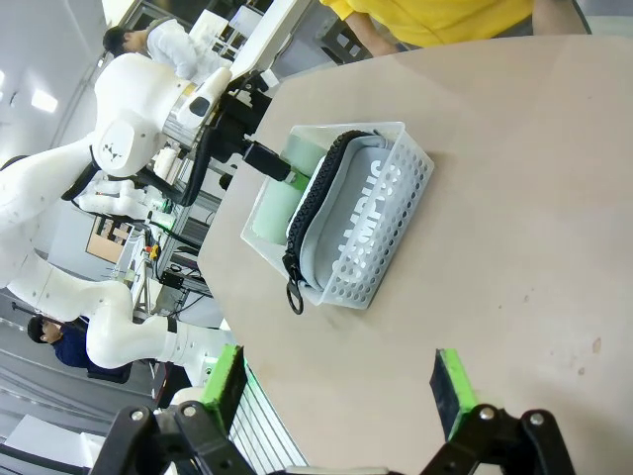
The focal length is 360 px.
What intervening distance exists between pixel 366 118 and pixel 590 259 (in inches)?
16.50

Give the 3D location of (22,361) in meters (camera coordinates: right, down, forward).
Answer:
(-2.742, 1.088, 2.382)

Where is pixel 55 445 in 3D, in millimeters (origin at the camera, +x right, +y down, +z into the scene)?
(-914, 703, 864)

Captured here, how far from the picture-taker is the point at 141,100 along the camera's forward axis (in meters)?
0.399

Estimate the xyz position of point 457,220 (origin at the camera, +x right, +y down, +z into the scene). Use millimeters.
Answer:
(145, -25, 350)

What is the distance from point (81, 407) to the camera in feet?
8.372

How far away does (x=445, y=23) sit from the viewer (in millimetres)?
477

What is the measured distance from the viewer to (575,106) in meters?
0.267

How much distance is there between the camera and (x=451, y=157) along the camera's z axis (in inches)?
15.07

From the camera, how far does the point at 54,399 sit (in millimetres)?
2408

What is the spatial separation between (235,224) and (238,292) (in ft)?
0.687

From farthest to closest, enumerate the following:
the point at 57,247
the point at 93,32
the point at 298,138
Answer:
1. the point at 57,247
2. the point at 93,32
3. the point at 298,138

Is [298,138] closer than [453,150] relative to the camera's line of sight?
No

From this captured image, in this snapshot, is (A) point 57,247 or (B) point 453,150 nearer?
(B) point 453,150

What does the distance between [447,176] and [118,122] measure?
1.330ft

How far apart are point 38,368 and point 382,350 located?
3552 millimetres

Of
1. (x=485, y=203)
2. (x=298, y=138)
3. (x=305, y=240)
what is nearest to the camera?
(x=485, y=203)

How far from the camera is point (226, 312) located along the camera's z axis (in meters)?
0.725

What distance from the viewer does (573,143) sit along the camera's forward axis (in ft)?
0.862

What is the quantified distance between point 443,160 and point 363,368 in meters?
0.255

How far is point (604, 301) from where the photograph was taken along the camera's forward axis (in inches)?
8.09

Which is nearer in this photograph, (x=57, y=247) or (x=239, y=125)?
(x=239, y=125)

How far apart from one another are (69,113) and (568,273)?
4781mm
